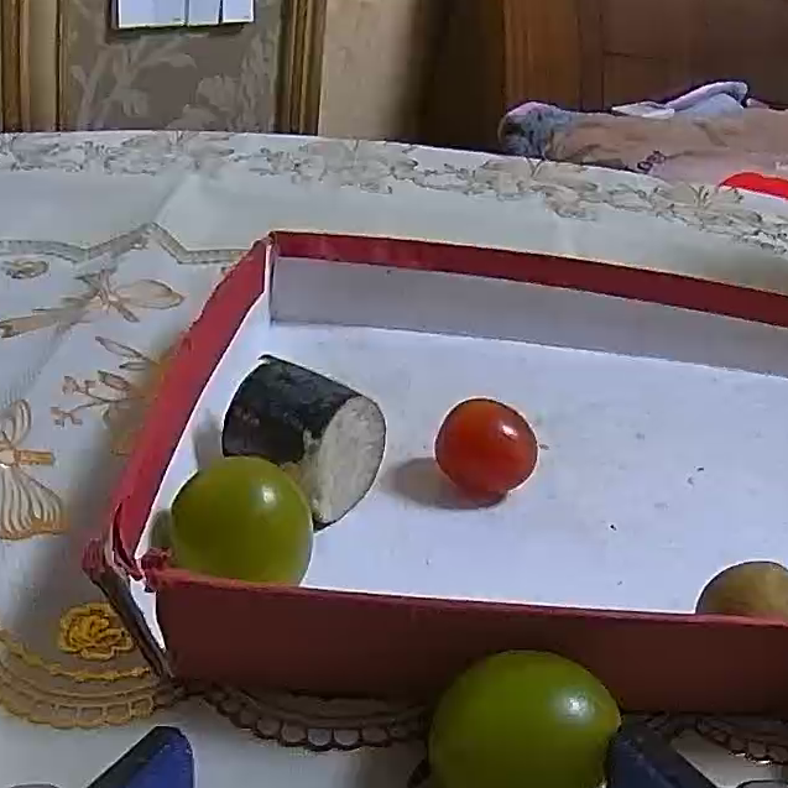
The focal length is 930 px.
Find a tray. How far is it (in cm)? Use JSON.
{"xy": [692, 411], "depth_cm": 30.8}
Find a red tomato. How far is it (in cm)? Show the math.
Position in the image: (485, 444)
Edge pixels: (449, 412), (521, 484)
Size in pixels = sqrt((521 - 449)**2 + (484 - 412)**2) = 102 px
Real size ~ 2.7 cm
Depth = focal length * real size / size in pixels = 930 * 2.7 / 102 = 24.6 cm
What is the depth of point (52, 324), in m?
0.32
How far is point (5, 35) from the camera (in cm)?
71.8
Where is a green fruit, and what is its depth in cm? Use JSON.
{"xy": [520, 729], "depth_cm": 14.7}
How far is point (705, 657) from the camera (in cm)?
17.5
